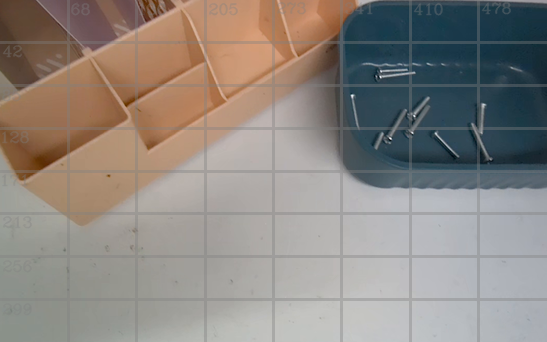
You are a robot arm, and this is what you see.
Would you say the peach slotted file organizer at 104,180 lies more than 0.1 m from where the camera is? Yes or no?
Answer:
yes
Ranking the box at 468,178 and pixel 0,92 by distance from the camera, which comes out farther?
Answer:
the box at 468,178
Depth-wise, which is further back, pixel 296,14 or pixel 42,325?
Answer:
pixel 296,14
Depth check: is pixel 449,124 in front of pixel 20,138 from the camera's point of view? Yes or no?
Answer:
no
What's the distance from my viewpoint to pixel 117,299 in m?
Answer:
0.279 m
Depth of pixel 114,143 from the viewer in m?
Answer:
0.249 m
